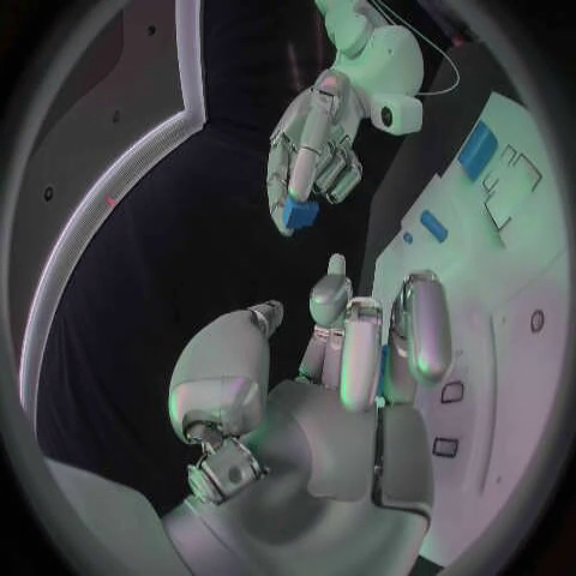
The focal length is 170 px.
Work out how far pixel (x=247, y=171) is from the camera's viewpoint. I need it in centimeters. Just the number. 93.1
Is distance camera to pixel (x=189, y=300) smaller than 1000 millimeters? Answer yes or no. Yes.
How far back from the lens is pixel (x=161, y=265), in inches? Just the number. 25.4
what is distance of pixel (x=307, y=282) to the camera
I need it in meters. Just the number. 0.728
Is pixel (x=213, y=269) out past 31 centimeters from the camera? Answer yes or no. Yes.
